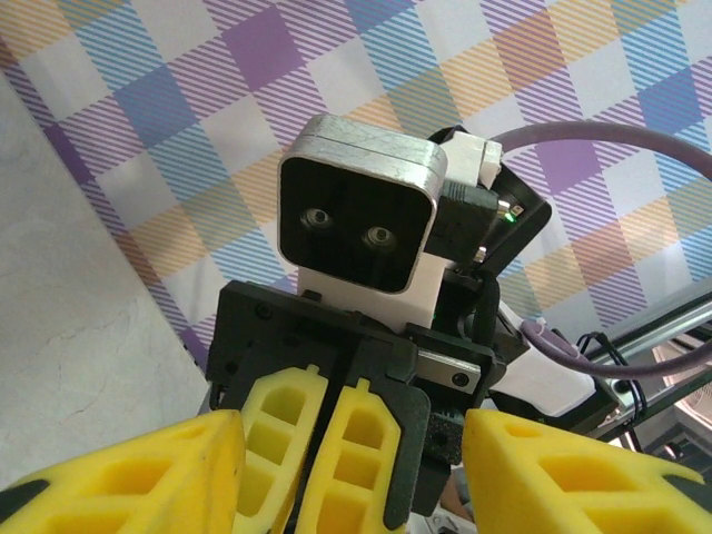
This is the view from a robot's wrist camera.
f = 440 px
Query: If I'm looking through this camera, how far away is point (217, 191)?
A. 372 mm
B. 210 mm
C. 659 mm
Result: C. 659 mm
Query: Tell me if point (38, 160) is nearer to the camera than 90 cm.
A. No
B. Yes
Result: B. Yes
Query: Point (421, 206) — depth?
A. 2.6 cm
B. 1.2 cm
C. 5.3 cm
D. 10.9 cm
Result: D. 10.9 cm
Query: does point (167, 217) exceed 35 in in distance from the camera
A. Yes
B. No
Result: B. No
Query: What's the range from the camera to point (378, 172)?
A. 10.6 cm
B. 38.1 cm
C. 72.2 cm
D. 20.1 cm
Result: A. 10.6 cm
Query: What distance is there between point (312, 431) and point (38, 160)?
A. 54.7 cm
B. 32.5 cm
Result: A. 54.7 cm
